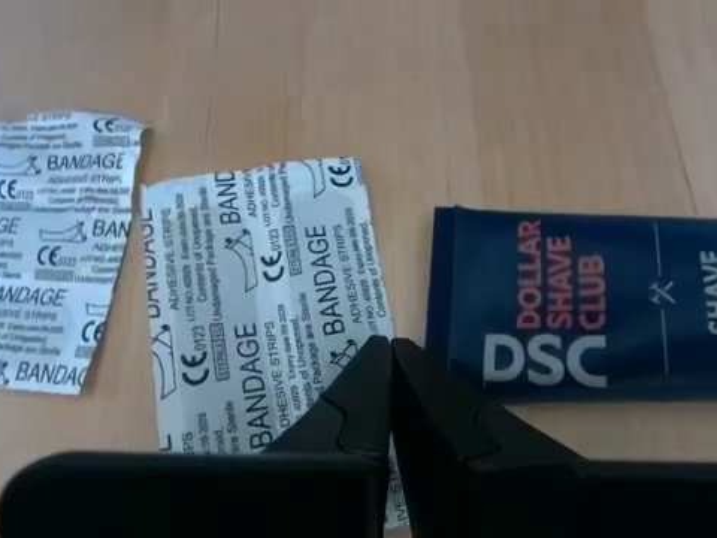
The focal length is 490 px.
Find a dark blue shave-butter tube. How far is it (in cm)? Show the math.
Location: (622, 305)
Edges: (619, 398), (626, 216)
Size in pixels = √((626 - 619)² + (398 - 216)²) = 182 px
Physical size ≈ 3.8 cm
Distance = focal length × physical size / size in pixels = 490 × 3.8 / 182 = 10.2 cm
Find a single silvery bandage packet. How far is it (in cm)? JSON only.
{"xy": [263, 292], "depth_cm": 12.3}
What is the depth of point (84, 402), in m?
0.126
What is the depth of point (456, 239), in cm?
11.4
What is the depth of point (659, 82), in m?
0.123
